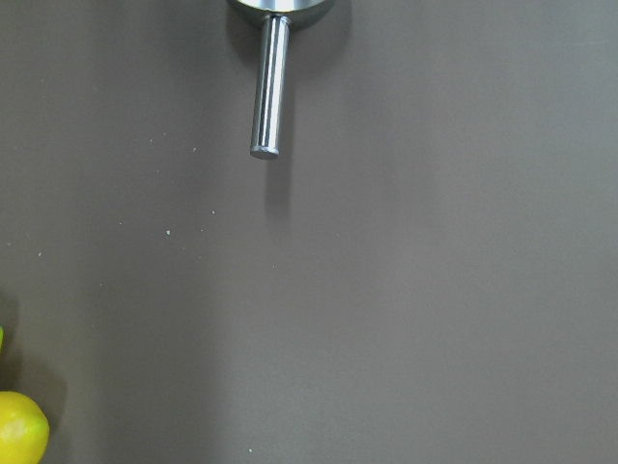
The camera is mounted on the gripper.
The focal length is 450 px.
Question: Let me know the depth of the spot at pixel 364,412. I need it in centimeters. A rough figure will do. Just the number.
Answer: 34

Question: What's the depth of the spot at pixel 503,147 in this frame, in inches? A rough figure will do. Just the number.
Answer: 13

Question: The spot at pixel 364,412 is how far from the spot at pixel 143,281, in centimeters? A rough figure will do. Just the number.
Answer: 19

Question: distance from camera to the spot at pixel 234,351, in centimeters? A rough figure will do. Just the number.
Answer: 34

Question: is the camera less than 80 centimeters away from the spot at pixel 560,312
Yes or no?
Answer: Yes.

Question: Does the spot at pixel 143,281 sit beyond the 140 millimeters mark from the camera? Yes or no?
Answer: Yes.

